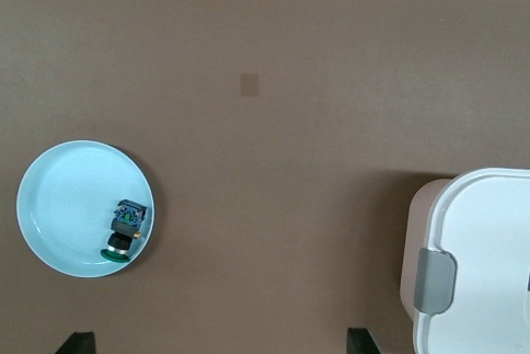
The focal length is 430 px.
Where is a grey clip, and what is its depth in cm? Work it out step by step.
Location: (437, 282)
Edges: (431, 315), (439, 251)
Span in the image = √((439 − 431)² + (315 − 251)²) = 64 px
Actual span ≈ 6.7 cm
Distance from the camera = focal length × actual span / span in the image = 430 × 6.7 / 64 = 45.0 cm
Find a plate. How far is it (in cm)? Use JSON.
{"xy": [62, 206], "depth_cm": 58.1}
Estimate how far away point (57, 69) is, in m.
0.568
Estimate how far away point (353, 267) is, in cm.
58.5
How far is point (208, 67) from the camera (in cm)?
56.5
